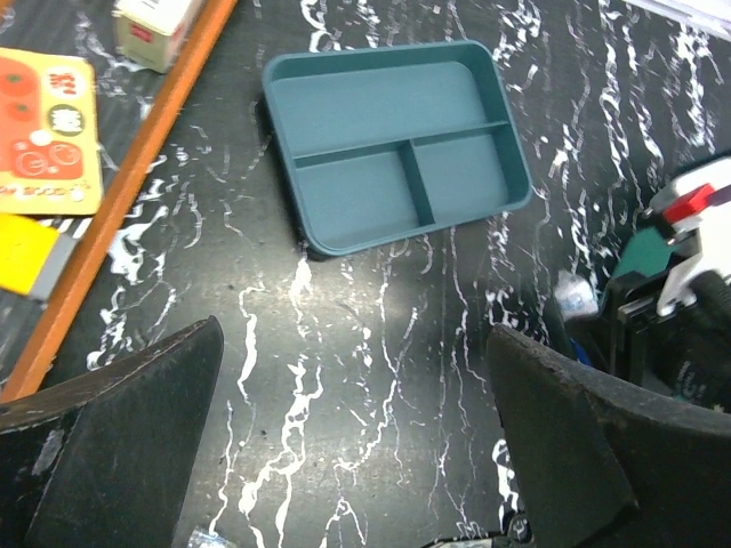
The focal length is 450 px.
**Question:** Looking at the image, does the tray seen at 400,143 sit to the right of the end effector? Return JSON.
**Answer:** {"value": true}

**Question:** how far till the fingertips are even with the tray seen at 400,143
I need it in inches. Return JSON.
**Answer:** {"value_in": 9.4}

